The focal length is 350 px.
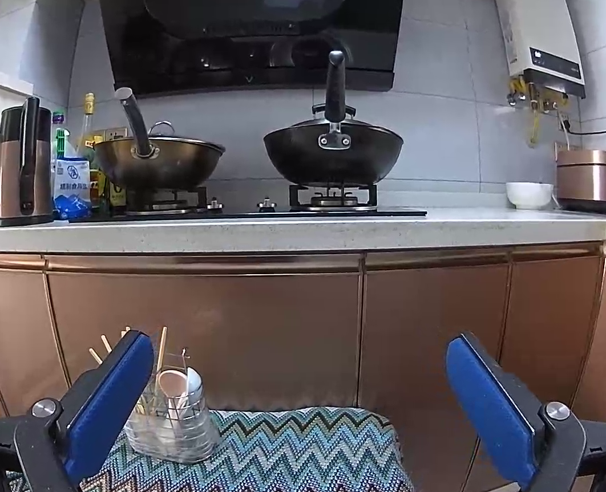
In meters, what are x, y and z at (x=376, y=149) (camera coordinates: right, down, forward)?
(0.149, -0.195, 0.685)

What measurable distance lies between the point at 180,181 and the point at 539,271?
2.608 ft

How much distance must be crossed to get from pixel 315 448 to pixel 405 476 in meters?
0.142

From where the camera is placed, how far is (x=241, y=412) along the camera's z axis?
0.564m

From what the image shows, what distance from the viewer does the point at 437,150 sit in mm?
1106

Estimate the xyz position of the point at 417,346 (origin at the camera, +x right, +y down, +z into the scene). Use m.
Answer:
(0.203, 0.179, 0.583)

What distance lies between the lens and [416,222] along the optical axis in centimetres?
53.6

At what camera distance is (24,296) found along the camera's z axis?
52.4 cm

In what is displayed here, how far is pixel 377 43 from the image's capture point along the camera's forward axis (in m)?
0.903

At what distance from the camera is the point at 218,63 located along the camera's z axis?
945 mm

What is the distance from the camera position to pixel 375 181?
768 mm

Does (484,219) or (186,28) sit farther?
(186,28)

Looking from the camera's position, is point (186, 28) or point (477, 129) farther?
point (477, 129)

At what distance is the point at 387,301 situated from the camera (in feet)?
1.851

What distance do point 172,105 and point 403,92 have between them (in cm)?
77.4

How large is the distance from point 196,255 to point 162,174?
29.6 cm

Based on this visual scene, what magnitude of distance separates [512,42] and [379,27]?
0.591 meters

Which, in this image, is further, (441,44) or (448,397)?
(441,44)

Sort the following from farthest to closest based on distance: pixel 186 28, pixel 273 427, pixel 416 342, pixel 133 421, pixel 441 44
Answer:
pixel 441 44 > pixel 186 28 > pixel 416 342 > pixel 273 427 > pixel 133 421

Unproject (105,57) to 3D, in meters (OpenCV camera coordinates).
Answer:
(-0.714, -0.674, 0.986)

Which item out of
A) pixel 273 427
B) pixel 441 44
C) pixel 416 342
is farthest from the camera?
pixel 441 44

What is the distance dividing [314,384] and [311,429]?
0.289 ft

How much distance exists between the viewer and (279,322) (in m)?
0.557
